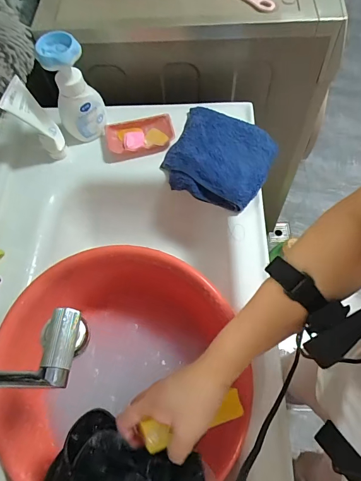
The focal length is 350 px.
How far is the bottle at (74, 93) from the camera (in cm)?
61.7
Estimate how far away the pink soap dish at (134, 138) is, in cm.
67.4
